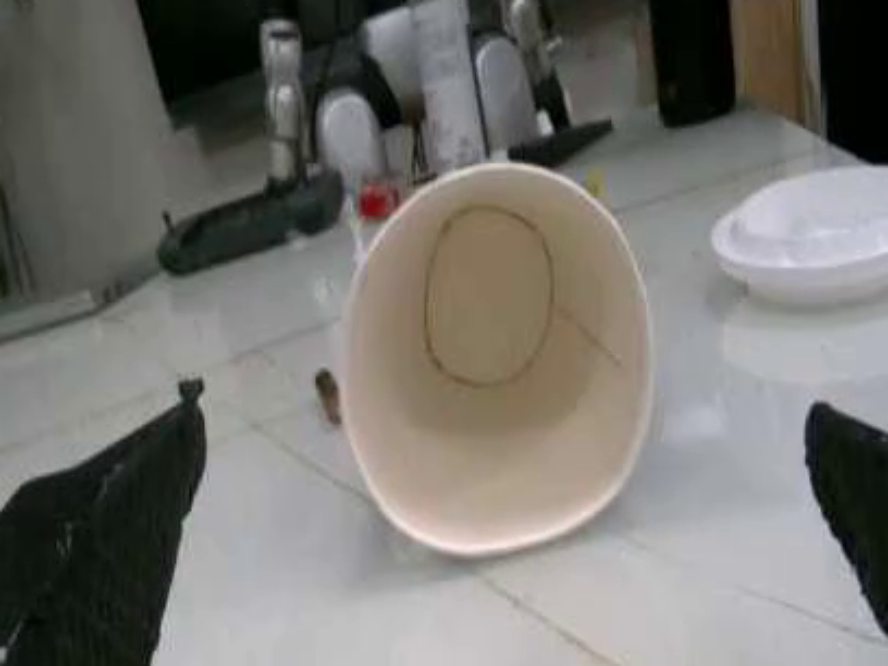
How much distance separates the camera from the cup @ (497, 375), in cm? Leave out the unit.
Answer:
30.3
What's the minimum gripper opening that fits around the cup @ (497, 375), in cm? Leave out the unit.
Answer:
9.0
